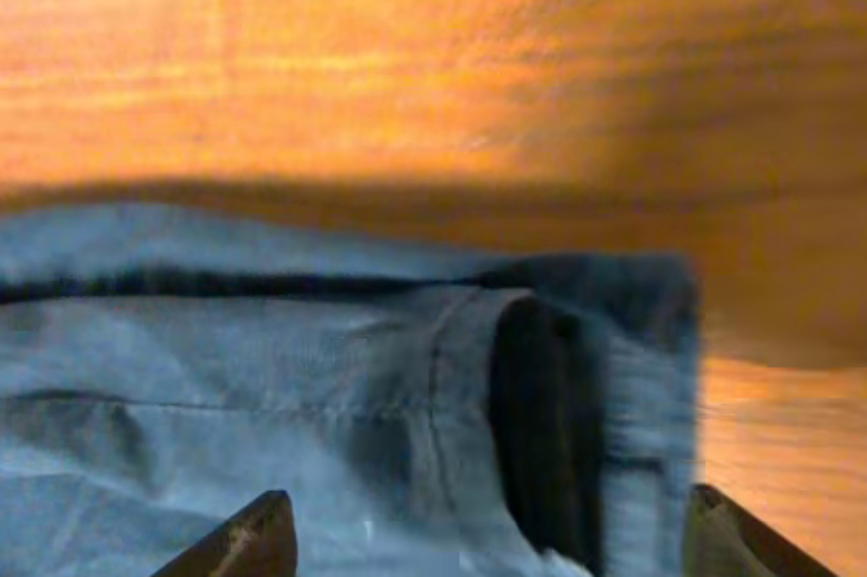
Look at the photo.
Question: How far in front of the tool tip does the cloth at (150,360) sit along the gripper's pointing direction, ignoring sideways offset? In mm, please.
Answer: 78mm

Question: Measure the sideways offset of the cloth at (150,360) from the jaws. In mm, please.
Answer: 93mm to the left

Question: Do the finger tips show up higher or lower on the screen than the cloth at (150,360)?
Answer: lower

